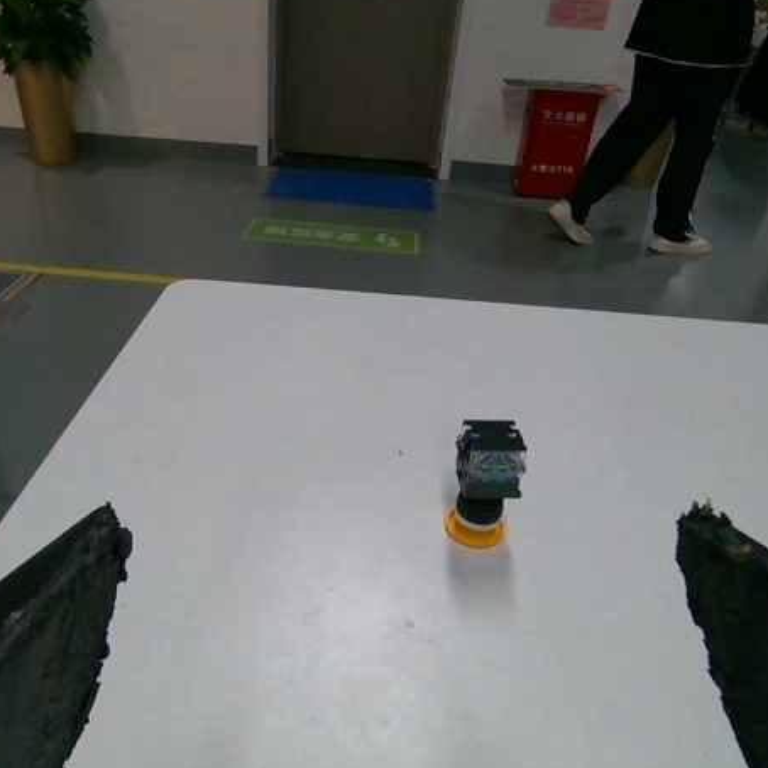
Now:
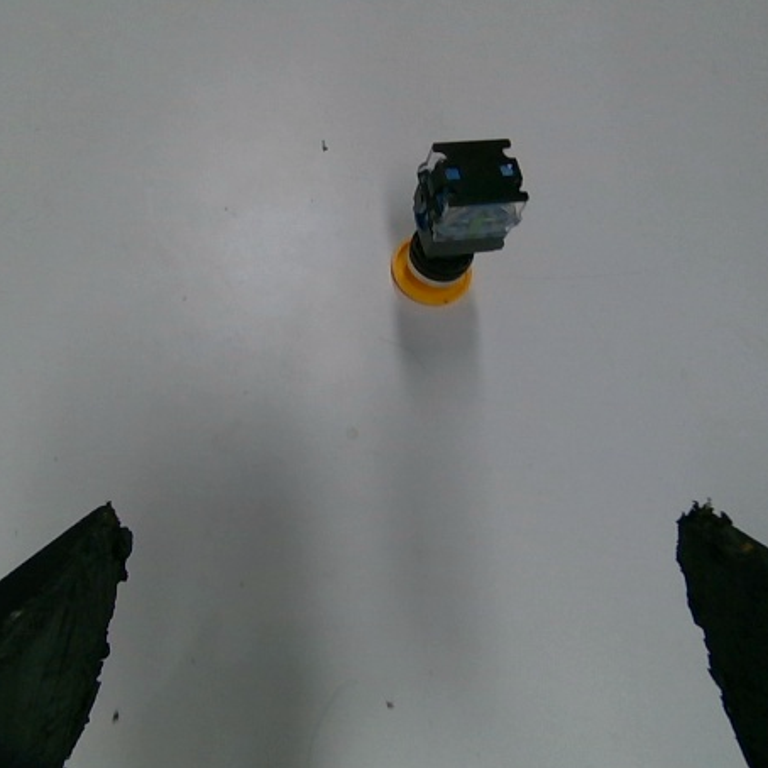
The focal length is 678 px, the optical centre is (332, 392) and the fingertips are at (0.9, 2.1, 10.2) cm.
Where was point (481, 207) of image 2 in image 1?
[496, 453]
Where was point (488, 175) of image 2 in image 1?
[499, 437]
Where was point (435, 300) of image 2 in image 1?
[479, 543]
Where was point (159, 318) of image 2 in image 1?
[275, 537]
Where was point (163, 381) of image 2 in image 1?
[272, 574]
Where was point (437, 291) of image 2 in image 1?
[479, 535]
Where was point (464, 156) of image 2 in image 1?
[483, 427]
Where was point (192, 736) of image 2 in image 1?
out of view
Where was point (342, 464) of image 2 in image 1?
[400, 641]
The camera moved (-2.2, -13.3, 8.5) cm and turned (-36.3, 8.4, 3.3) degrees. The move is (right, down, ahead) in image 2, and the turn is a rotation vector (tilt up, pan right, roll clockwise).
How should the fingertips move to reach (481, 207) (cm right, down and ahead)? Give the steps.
In image 1: (496, 453)
Lens distortion: small
Corrected for the turn = (496, 453) rotated by (36.3, -8.4, -3.3) degrees = (398, -22)
Parallax in y = -22 - 207 = -229 px
Pixels from centre = -22 - 392 = -414 px
Depth = (focal length * move down - pixels from centre * move ahead) / parallax = (678 * (-13.3) - (-414) * 8.5) / (-229) = (-9017.4 - (-3519)) / (-229) = -5498.4 / (-229) = 24.0 cm
Right of the camera = (x - centre x) * depth / focal length = (481 - 332) * 24.0 / 678 = 5.3 cm
Down from the camera = (y - centre y) * depth / focal length = (207 - 392) * 24.0 / 678 = -6.5 cm
Offset = (right, down, depth) - fingertips = (5.3, -6.5, 24.0) - (0.9, 2.1, 10.2) = (4.4, -8.6, 13.8) cm
Between the fingers? no
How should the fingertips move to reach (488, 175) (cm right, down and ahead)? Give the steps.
In image 1: (499, 437)
Lens distortion: small
Corrected for the turn = (499, 437) rotated by (36.3, -8.4, -3.3) degrees = (403, -44)
Parallax in y = -44 - 175 = -219 px
Pixels from centre = -44 - 392 = -436 px
Depth = (focal length * move down - pixels from centre * move ahead) / parallax = (678 * (-13.3) - (-436) * 8.5) / (-219) = (-9017.4 - (-3706)) / (-219) = -5311.4 / (-219) = 24.3 cm
Right of the camera = (x - centre x) * depth / focal length = (488 - 332) * 24.3 / 678 = 5.6 cm
Down from the camera = (y - centre y) * depth / focal length = (175 - 392) * 24.3 / 678 = -7.8 cm
Offset = (right, down, depth) - fingertips = (5.6, -7.8, 24.3) - (0.9, 2.1, 10.2) = (4.7, -9.9, 14.1) cm
Between the fingers? no
